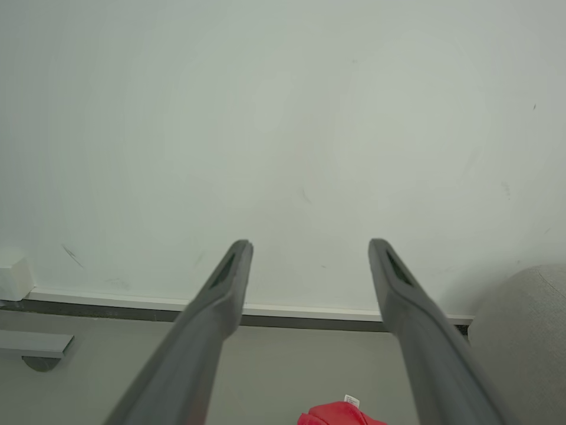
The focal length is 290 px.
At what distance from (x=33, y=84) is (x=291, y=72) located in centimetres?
40.1

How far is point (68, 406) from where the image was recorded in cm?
49.9

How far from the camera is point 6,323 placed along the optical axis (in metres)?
0.604

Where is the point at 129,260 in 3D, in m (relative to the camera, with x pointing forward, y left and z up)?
(0.605, 0.312, -0.097)

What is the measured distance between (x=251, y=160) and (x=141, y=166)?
0.622 feet

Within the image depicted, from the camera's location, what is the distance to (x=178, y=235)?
1.907 feet

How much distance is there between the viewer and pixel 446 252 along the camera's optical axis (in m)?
0.629

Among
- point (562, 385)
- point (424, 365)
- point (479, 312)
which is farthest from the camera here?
point (479, 312)

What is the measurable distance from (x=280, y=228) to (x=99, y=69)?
39.7cm

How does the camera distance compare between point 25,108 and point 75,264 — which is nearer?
point 25,108

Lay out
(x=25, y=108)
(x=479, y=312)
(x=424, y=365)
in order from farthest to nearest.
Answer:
(x=479, y=312) > (x=25, y=108) > (x=424, y=365)

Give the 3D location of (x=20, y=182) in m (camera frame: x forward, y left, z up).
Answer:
(0.520, 0.465, 0.053)

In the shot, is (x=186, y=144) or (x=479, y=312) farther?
(x=479, y=312)

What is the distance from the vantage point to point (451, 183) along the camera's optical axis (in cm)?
54.8

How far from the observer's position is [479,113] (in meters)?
0.485

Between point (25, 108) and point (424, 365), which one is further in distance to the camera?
point (25, 108)

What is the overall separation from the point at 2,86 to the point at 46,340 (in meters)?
0.428

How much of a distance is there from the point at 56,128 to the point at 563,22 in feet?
2.818

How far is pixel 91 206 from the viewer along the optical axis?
1.789 feet

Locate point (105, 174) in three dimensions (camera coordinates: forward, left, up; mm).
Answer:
(518, 312, 67)

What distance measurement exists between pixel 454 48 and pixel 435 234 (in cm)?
35.8

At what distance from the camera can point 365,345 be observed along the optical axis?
2.258 ft

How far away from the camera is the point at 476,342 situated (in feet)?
1.887
